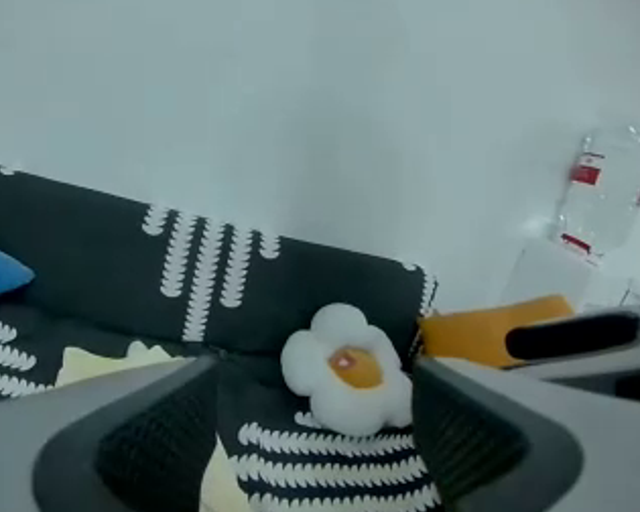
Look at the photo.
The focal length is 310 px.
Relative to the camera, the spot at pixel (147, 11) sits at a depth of 46.6 cm.
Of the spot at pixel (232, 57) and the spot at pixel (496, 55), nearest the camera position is the spot at pixel (232, 57).
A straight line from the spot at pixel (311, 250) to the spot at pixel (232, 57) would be 47.2 cm long.
